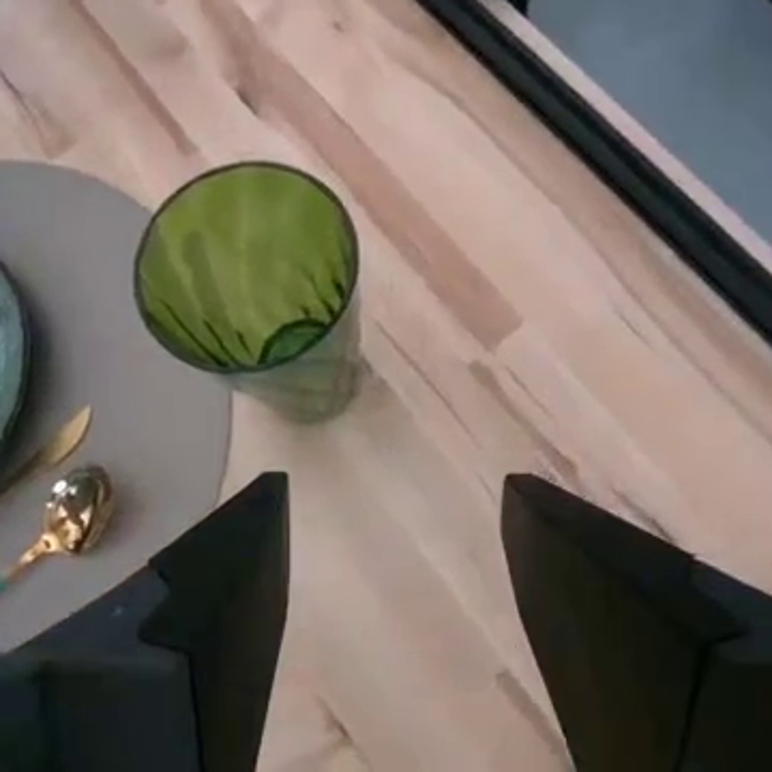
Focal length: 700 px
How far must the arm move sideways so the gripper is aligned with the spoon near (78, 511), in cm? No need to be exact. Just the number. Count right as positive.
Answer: -16
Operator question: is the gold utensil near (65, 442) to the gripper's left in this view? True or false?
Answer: true
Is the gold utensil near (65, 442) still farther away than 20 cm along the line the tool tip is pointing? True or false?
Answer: true
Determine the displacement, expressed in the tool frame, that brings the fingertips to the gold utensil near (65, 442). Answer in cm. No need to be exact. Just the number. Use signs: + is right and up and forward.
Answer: -18, -13, 30
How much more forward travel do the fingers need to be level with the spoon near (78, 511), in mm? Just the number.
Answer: 251
